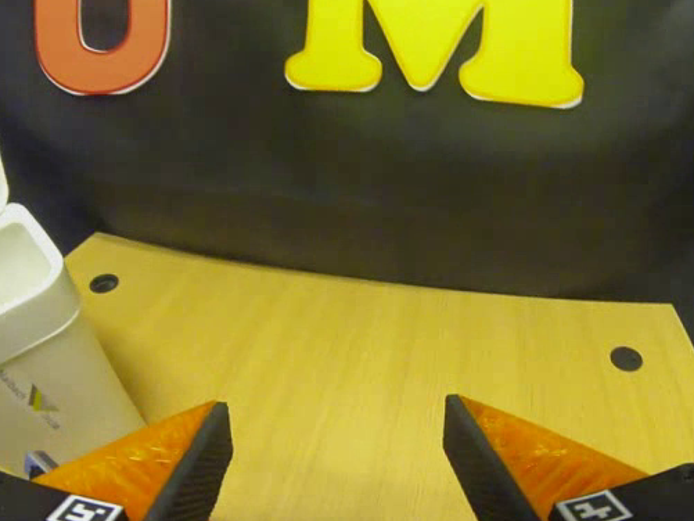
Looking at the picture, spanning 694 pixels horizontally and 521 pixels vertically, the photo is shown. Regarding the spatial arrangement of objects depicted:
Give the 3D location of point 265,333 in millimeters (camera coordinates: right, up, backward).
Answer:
(-112, -116, -601)

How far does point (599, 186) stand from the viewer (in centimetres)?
50.3

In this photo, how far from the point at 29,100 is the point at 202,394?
2.069 feet

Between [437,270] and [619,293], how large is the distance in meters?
0.31

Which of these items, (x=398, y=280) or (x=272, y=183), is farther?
(x=398, y=280)

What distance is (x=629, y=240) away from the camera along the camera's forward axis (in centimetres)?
54.7

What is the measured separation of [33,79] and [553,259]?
2.975 feet

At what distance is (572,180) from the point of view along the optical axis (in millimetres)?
506

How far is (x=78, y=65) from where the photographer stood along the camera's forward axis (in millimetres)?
535

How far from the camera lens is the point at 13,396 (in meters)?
0.26

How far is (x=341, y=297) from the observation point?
0.67 metres

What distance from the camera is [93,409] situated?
1.088 feet

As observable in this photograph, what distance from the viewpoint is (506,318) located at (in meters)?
0.63

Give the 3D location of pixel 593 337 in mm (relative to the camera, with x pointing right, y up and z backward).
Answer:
(362, -139, -579)

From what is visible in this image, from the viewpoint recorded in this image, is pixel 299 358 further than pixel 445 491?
Yes

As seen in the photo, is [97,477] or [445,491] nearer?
[97,477]

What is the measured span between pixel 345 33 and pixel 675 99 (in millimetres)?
418

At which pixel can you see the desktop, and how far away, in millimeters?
(395, 362), 560 millimeters
